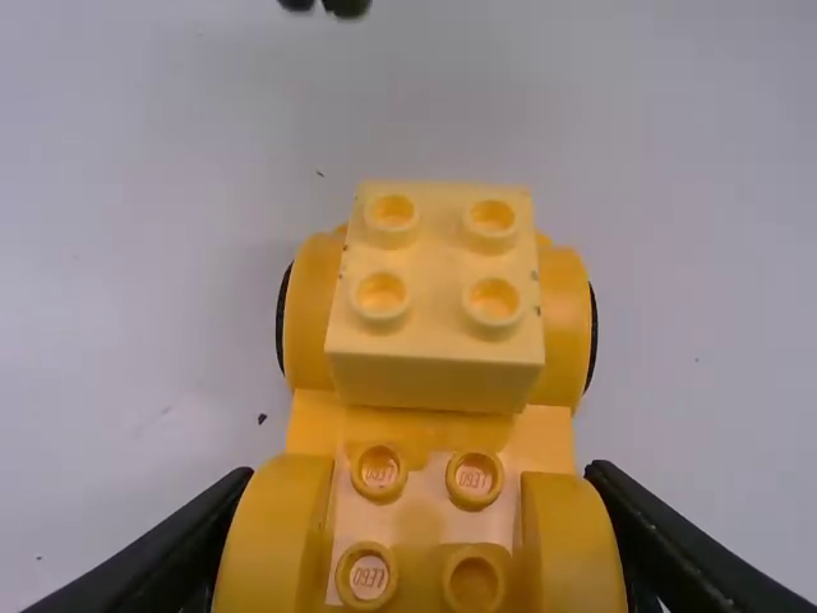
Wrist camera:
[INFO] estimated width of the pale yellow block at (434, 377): 3.2 cm
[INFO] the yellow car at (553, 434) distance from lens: 8.9 cm
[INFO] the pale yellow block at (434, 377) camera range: 7.7 cm
